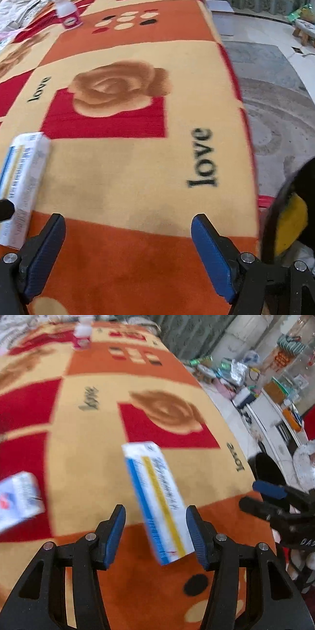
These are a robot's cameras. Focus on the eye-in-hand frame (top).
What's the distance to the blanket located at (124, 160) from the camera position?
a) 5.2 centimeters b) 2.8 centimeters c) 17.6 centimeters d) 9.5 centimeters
c
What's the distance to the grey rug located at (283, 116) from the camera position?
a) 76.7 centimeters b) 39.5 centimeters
a
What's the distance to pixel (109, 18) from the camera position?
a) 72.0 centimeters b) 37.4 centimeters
b
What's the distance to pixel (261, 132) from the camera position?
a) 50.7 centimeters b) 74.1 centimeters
b
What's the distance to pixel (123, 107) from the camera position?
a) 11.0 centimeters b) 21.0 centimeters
b
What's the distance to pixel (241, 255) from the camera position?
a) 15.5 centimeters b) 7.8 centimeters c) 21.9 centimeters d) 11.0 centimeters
b
